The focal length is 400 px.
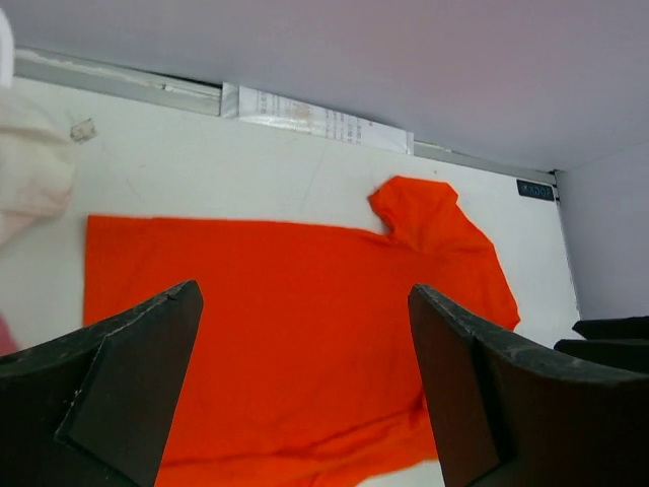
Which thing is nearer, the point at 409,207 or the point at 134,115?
the point at 134,115

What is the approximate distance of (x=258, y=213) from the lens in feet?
1.641

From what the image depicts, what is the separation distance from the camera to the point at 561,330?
0.711 metres

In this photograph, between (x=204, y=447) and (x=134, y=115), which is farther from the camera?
(x=134, y=115)

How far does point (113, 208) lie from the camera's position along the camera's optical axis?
0.425 metres

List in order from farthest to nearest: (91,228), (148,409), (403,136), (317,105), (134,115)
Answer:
(403,136), (317,105), (134,115), (91,228), (148,409)

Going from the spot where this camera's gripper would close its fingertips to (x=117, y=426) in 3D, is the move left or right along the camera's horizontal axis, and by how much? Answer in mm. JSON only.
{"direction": "left", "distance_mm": 41}

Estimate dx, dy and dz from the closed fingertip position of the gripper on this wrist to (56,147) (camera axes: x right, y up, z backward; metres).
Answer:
(-0.223, 0.104, -0.196)

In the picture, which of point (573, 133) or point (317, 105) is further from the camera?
point (573, 133)

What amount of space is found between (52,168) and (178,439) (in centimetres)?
28.6

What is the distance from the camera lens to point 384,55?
48.7 centimetres

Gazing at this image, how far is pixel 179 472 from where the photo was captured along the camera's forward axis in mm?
395

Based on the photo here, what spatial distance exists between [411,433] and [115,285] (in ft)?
1.333

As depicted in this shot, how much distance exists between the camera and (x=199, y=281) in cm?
44.5

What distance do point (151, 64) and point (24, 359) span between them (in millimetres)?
502

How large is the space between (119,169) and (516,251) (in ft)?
2.096

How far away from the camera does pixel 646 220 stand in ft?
2.335

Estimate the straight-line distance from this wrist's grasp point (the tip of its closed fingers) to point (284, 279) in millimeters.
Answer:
345

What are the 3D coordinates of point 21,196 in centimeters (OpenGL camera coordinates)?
(-24.1, 4.2, -32.1)

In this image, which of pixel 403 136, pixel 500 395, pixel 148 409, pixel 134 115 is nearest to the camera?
pixel 500 395

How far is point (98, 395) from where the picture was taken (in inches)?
3.30

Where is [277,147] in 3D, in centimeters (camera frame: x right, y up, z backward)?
(-5.3, 13.4, -53.4)

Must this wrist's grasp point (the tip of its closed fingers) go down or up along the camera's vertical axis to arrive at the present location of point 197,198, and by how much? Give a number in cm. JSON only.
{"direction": "up", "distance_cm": 7.5}

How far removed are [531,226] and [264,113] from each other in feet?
1.748

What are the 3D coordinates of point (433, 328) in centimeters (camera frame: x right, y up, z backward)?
(3.5, -2.4, -11.9)

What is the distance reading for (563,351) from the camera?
0.368 m

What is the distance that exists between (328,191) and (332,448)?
0.328m
